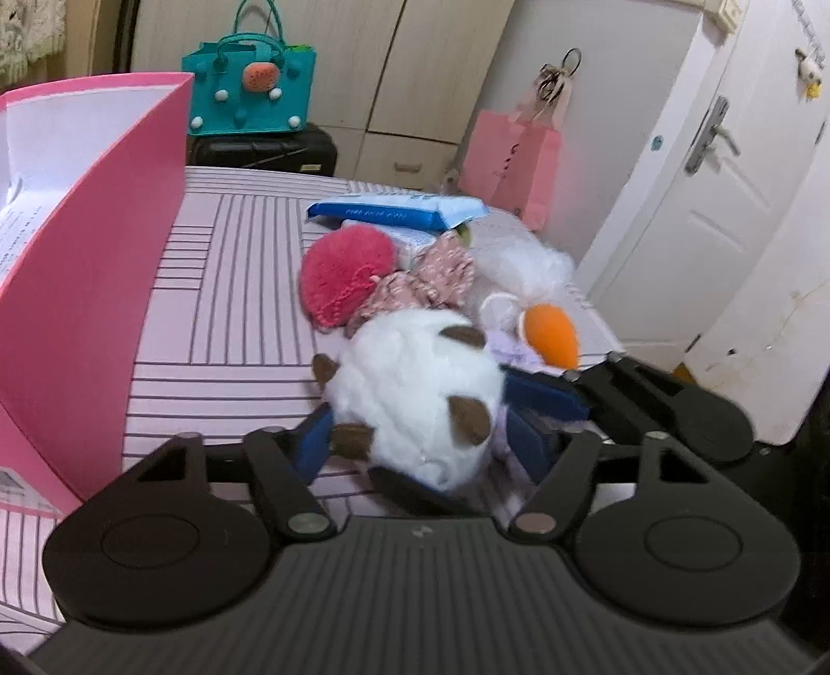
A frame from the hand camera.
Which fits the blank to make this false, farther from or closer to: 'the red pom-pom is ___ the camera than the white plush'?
closer to
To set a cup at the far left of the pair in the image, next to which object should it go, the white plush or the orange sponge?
the white plush
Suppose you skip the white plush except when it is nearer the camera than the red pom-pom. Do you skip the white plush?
no
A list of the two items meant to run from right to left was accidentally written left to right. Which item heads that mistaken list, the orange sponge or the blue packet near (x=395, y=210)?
the blue packet
